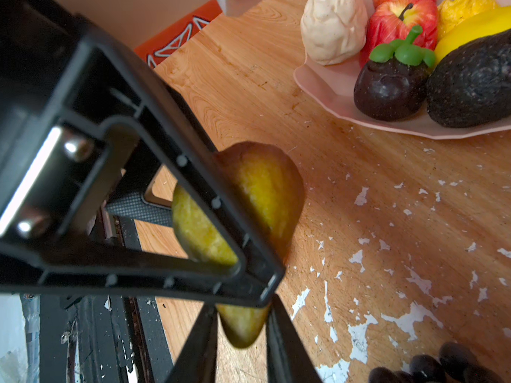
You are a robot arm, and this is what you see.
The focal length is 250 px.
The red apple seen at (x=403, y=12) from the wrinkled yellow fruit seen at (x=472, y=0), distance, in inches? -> 2.4
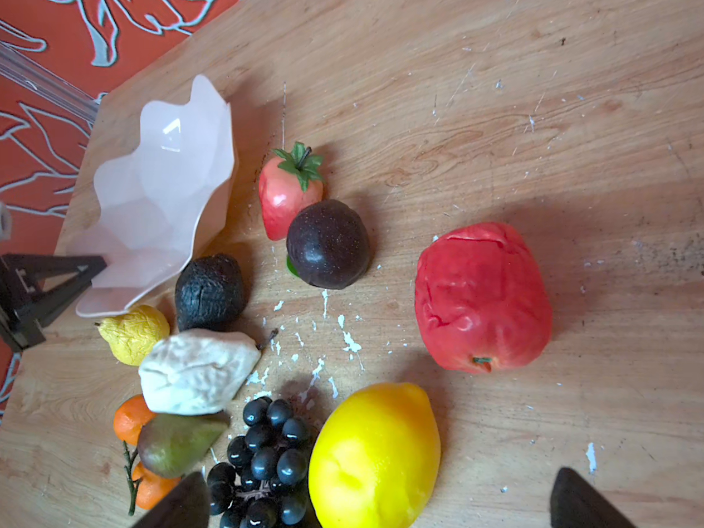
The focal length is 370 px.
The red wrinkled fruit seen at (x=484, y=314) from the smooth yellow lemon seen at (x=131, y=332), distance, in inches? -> 14.3
